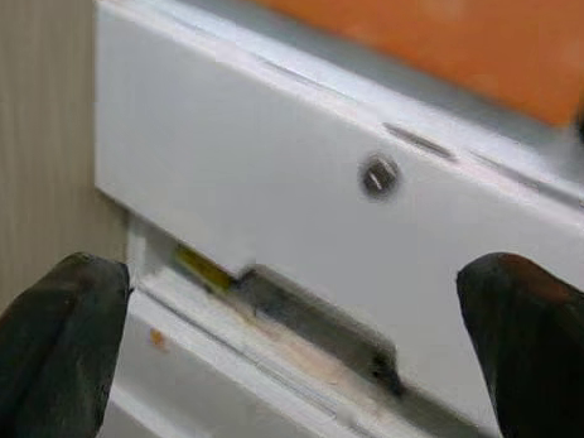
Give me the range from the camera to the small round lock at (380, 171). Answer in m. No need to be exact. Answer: around 0.26 metres
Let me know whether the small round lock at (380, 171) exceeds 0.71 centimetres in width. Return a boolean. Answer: true
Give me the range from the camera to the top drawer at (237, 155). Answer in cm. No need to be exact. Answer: around 30 centimetres
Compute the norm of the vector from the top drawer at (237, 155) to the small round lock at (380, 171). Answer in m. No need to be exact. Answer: around 0.09 metres
